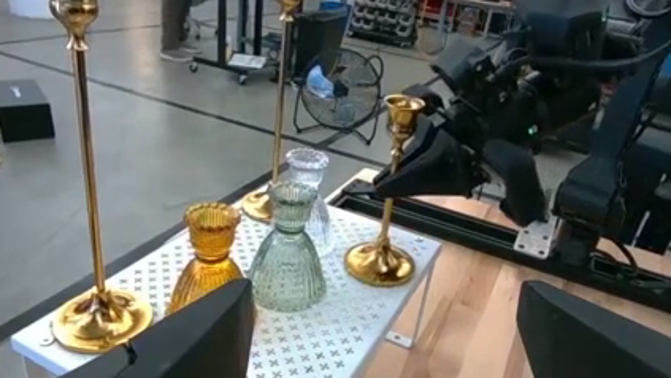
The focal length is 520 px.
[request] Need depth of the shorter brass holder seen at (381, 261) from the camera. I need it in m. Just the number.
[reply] 0.48
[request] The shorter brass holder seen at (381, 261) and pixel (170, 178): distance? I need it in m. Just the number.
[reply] 2.30
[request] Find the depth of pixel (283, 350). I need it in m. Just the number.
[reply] 0.38
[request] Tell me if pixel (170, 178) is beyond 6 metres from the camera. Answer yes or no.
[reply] No
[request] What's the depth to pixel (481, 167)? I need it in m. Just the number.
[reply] 0.40
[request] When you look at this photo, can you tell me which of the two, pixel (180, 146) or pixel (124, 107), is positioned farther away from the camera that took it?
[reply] pixel (124, 107)
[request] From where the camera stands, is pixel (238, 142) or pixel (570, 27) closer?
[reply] pixel (570, 27)
